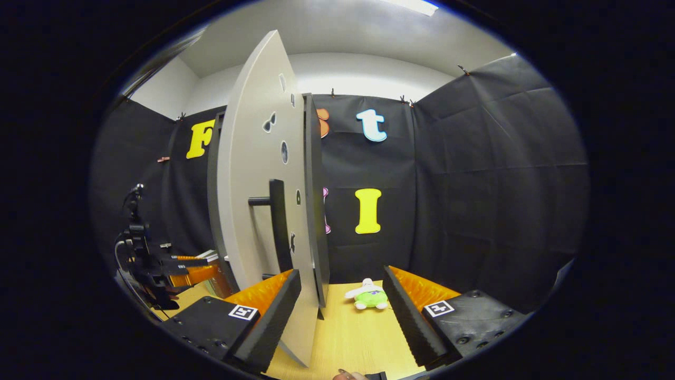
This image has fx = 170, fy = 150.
i need the depth for point <298, 108>
Give it in cm. Use a full sentence. -> From the viewpoint of this photo, point <298, 108> is 42.0 cm away.
When you look at this photo, can you tell me which of the two, point <217, 132> or point <403, 243>, is positioned farther away from the camera that took it? Use a full sentence. -> Depth comparison of point <217, 132> and point <403, 243>: the farther is point <403, 243>.
Seen from the camera, which is farther off, point <209, 141> or point <362, 304>? Use a full sentence. -> Between point <209, 141> and point <362, 304>, the greater distance from the camera belongs to point <209, 141>.
